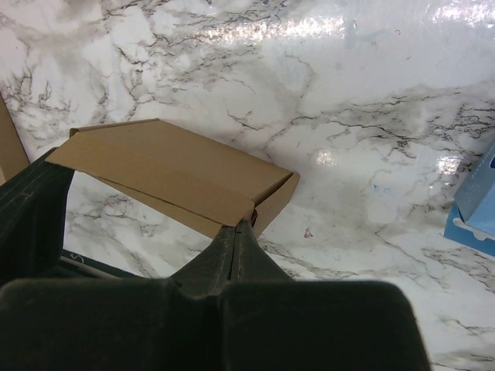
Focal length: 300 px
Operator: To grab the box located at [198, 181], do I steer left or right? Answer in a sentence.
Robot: The side of the gripper that the box located at [198, 181] is on is the left.
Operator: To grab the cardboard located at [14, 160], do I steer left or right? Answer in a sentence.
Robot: The side of the gripper that the cardboard located at [14, 160] is on is the left.
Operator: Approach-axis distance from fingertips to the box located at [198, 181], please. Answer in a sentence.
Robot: The forward offset of the box located at [198, 181] from the gripper's fingertips along the gripper's pointing direction is 3.1 cm.
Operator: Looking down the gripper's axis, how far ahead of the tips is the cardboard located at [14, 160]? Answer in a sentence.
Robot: Looking down the gripper's axis, the fingertips are behind the cardboard located at [14, 160] by 17.2 cm.
